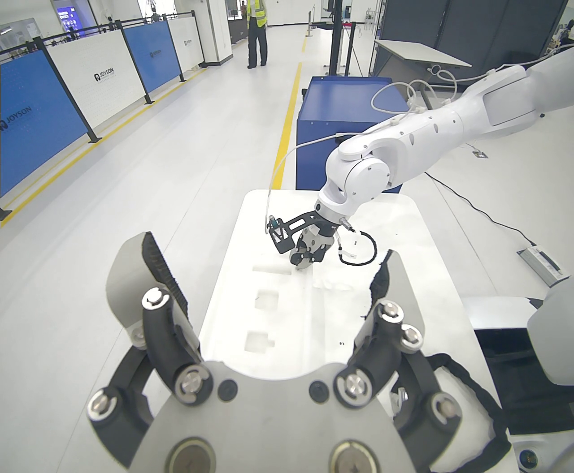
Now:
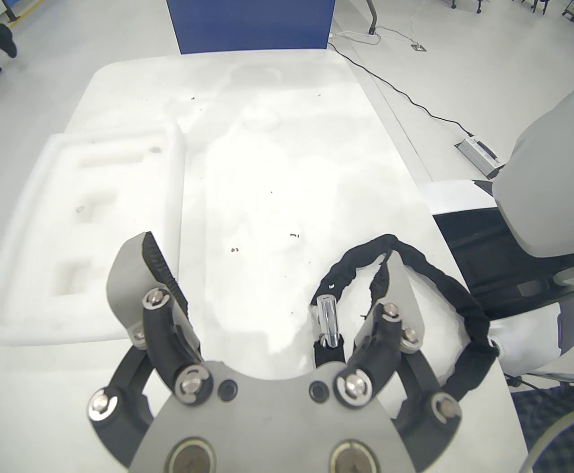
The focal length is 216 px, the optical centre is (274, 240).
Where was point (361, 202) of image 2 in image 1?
[427, 324]
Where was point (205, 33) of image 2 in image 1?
[316, 175]
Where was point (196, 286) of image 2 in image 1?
[319, 363]
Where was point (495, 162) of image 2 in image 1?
[558, 274]
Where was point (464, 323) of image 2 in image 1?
[493, 423]
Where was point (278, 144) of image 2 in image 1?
[368, 270]
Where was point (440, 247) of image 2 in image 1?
[482, 367]
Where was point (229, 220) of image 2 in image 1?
[338, 321]
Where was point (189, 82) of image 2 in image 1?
hidden
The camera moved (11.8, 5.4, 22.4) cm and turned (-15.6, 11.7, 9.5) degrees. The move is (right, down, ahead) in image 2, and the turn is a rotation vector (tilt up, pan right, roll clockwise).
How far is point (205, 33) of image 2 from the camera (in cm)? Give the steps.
Match in image 1: (316, 175)
Lens distortion: too large to triangulate
Depth by eye ≈ 51.7 cm
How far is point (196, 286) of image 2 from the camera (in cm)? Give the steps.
Match in image 1: (319, 363)
Lens distortion: small
With the camera's turn undone = (319, 363) rotated by (15.6, -11.7, -9.5) degrees = (285, 288)
Parallax in x = 285 − 196 = 89 px
Pixels from centre = 285 − 274 = 11 px
Depth = (focal length × move right − pixels from centre × move ahead) ÷ parallax = (216 × 11.8 − 11 × 22.4) ÷ 89 = (2548.8 − 246.4) ÷ 89 = 2302.4 ÷ 89 = 25.9 cm
